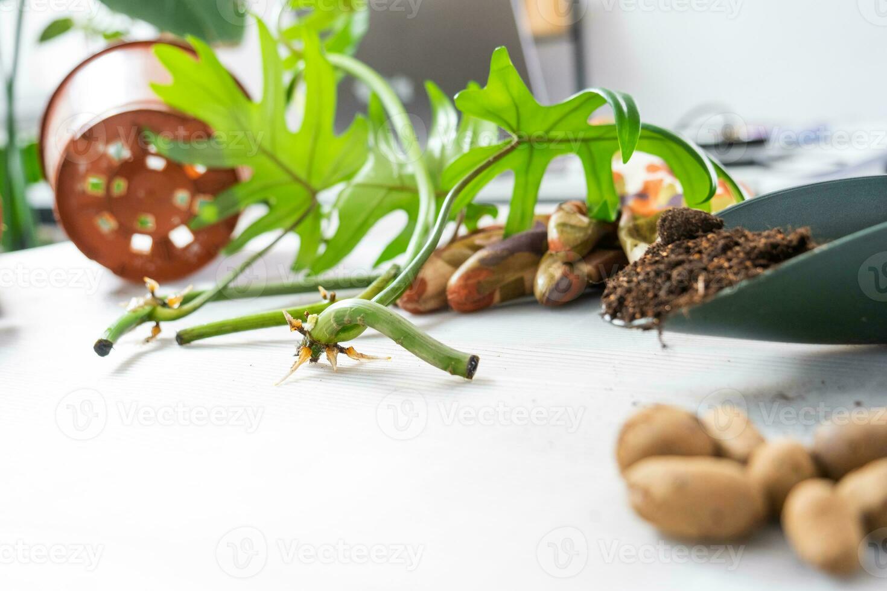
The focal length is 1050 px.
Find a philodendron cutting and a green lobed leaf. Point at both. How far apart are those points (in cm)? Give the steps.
Philodendron cutting: pixel (384, 176), depth ≈ 57.8 cm
Green lobed leaf: pixel (563, 141), depth ≈ 50.7 cm
Offset across the image ≈ 9.1 cm
Depth offset = 57.8 - 50.7 = 7.1 cm
Total distance = √(offset across the image² + depth offset²) = √(9.1² + 7.1²) = 11.5 cm
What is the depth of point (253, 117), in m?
0.597
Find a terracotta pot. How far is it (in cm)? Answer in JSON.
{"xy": [128, 169], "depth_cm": 59.2}
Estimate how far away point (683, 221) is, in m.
0.408
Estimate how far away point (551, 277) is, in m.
0.505
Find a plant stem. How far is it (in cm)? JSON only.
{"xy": [273, 315], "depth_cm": 47.1}
